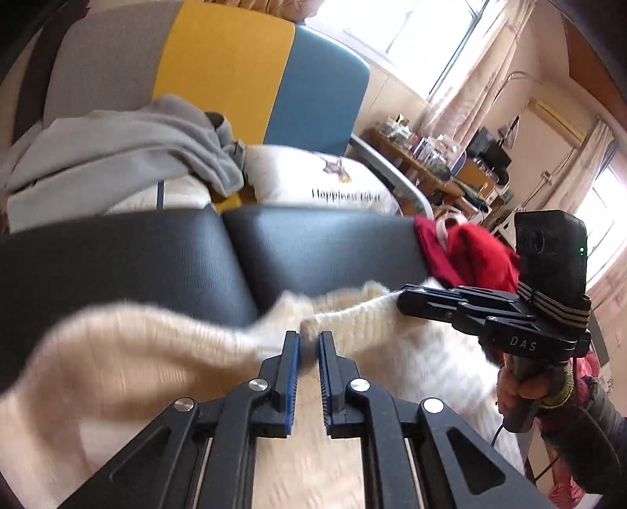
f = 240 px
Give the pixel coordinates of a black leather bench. <125, 254>
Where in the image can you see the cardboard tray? I don't see any cardboard tray in this image.
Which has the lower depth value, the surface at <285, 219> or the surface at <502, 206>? The surface at <285, 219> is nearer.
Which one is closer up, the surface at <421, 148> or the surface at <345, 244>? It looks like the surface at <345, 244> is nearer.
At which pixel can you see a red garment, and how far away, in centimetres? <466, 254>, 36.2 cm
